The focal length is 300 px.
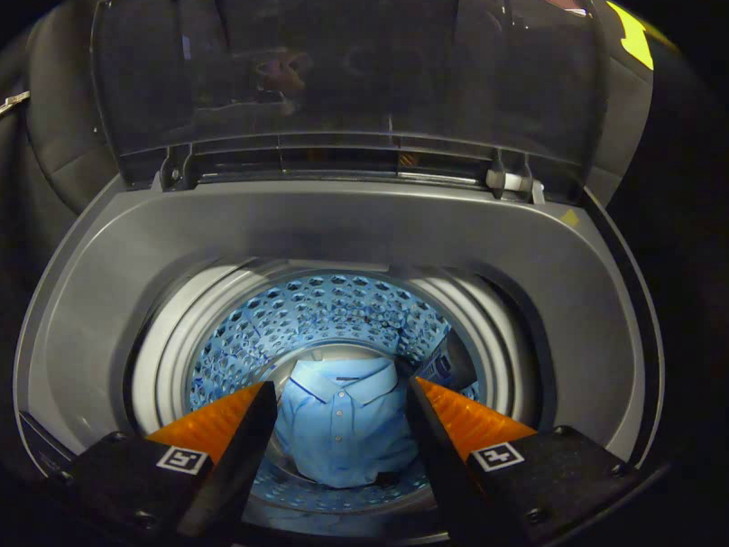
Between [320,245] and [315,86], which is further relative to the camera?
[320,245]

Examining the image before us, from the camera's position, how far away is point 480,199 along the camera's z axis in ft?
0.482

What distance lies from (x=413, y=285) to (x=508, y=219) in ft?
0.266

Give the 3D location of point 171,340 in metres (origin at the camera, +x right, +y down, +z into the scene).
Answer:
(-0.133, 0.055, 0.170)

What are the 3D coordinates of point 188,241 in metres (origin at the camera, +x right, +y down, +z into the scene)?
(-0.123, -0.025, 0.180)

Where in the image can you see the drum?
[318,314]

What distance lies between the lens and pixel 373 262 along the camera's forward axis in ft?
0.633

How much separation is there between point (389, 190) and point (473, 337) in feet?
0.407

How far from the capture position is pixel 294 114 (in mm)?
142

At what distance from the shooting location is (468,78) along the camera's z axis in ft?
0.385

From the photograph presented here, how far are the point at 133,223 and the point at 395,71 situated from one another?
0.191 meters

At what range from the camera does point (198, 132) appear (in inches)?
5.77

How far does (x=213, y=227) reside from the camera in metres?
0.173

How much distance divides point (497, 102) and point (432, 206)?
0.082 metres

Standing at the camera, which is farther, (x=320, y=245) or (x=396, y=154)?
(x=320, y=245)

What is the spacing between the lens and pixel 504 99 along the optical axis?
0.404ft

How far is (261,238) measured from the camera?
0.180m
